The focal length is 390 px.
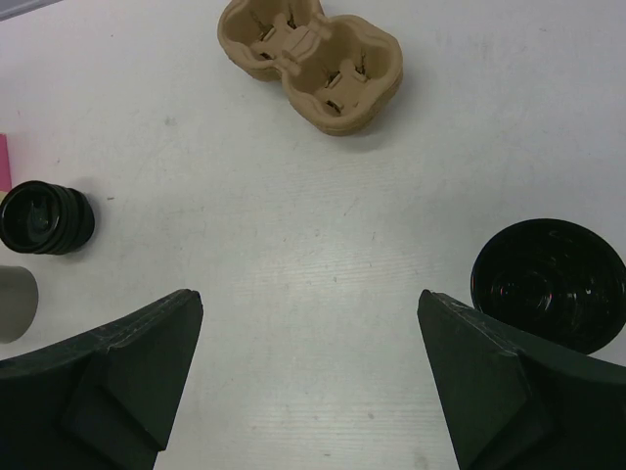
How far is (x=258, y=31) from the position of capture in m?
0.438

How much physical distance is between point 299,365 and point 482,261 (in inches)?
8.29

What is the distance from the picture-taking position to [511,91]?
0.371 metres

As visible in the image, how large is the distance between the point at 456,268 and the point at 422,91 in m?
0.186

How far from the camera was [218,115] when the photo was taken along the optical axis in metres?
0.476

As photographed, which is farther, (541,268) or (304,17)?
(304,17)

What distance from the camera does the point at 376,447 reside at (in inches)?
13.69

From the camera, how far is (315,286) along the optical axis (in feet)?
1.295

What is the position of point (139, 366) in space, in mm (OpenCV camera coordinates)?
(-45, 35, 100)

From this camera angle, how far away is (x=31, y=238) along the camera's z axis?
478mm

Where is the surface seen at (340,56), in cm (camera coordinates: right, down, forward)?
(3.1, -18.4, 39.9)

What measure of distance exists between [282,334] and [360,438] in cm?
12.2

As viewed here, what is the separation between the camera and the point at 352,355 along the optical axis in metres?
0.370

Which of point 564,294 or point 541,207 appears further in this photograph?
point 541,207

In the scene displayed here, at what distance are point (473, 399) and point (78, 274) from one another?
0.525 meters

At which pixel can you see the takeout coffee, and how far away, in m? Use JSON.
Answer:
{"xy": [44, 218], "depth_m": 0.479}

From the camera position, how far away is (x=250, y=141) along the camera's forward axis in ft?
1.487

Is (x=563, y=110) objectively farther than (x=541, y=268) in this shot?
Yes
